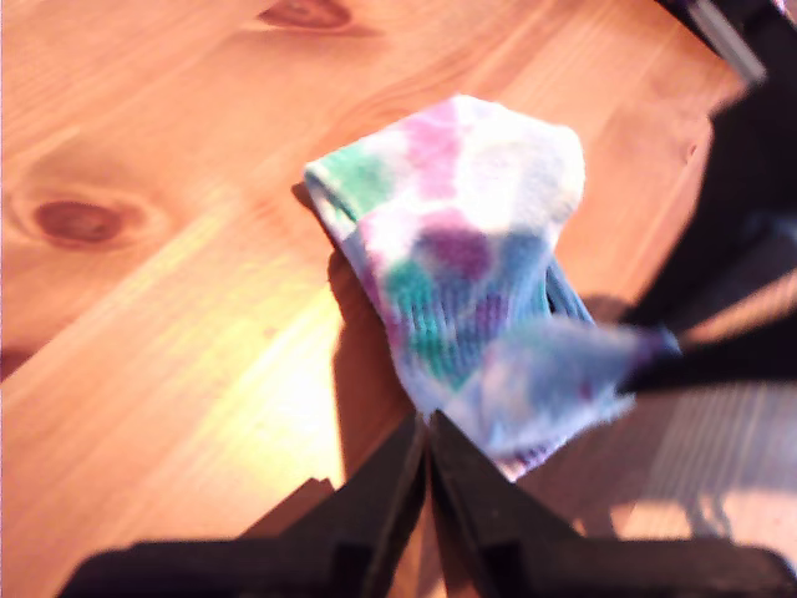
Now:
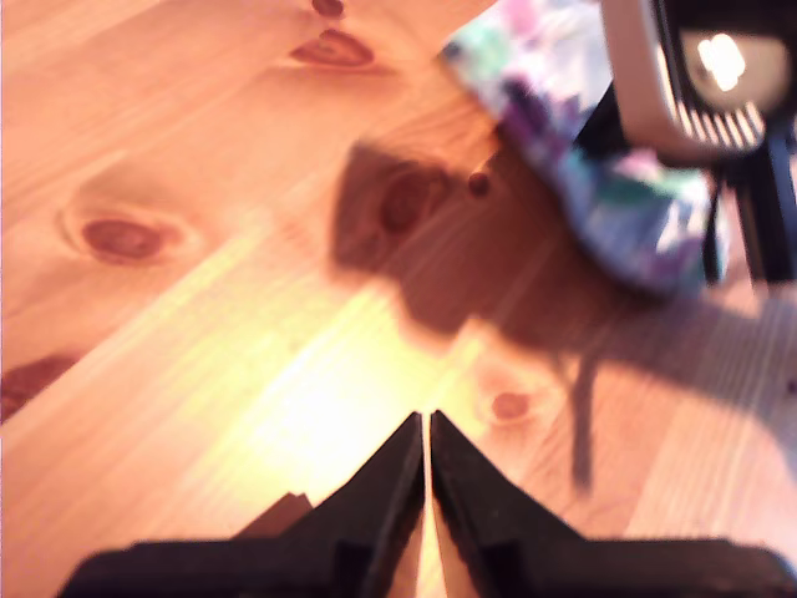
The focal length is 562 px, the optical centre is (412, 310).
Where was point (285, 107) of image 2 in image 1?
[254, 74]
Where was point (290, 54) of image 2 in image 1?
[259, 16]
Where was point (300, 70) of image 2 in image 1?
[270, 33]
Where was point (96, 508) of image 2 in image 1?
[59, 510]
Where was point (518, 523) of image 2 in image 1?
on the gripper
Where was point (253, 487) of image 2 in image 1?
[228, 482]
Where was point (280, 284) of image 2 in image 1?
[253, 265]
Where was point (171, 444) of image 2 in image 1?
[138, 439]
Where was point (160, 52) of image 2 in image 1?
[116, 19]
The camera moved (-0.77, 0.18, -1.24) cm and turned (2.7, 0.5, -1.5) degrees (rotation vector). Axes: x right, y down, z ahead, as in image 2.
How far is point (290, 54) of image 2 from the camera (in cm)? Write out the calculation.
In image 1: (259, 16)
Lens distortion: small
Without the rotation = (259, 16) rotated by (-2.7, -0.5, 1.5) degrees = (265, 44)
Disparity in x = 265 − 290 = -25 px
Pixels from centre = 265 − 412 = -147 px
Depth = (focal length × move right − pixels from centre × move ahead) ÷ disparity = (562 × (-0.77) − (-147) × (-1.24)) ÷ (-25) = (-432.74 − 182.28) ÷ (-25) = -615.02 ÷ (-25) = 24.6 cm
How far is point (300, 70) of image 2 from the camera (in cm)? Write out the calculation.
In image 1: (270, 33)
Lens distortion: small
Without the rotation = (270, 33) rotated by (-2.7, -0.5, 1.5) degrees = (275, 61)
Disparity in x = 275 − 300 = -25 px
Pixels from centre = 275 − 412 = -137 px
Depth = (focal length × move right − pixels from centre × move ahead) ÷ disparity = (562 × (-0.77) − (-137) × (-1.24)) ÷ (-25) = (-432.74 − 169.88) ÷ (-25) = -602.62 ÷ (-25) = 24.1 cm
